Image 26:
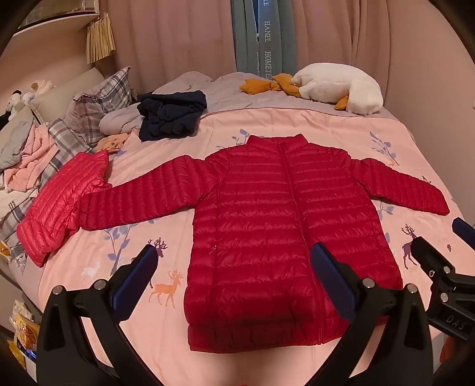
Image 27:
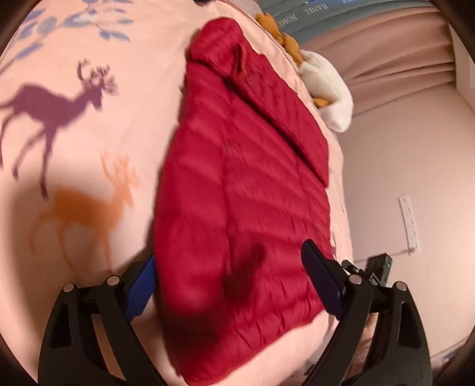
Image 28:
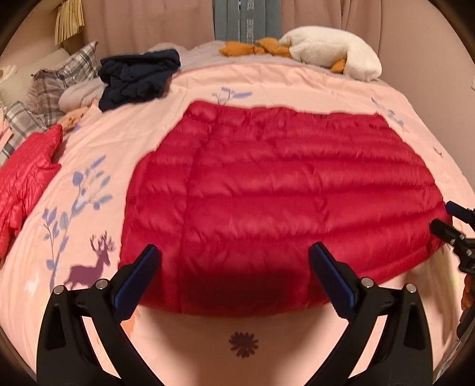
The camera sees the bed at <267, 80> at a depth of 50 centimetres.
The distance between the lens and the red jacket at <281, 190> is 14 centimetres.
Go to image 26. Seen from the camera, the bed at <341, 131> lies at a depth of 62 centimetres.
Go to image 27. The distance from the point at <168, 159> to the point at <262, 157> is 11 centimetres.
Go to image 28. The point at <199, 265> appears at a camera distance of 11 centimetres.
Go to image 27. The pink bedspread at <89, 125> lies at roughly 8 centimetres from the camera.
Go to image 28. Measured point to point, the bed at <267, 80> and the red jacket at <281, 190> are 51 centimetres apart.
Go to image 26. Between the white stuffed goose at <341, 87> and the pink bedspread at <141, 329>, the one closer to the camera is the pink bedspread.
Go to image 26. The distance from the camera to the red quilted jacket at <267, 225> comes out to 34 centimetres.
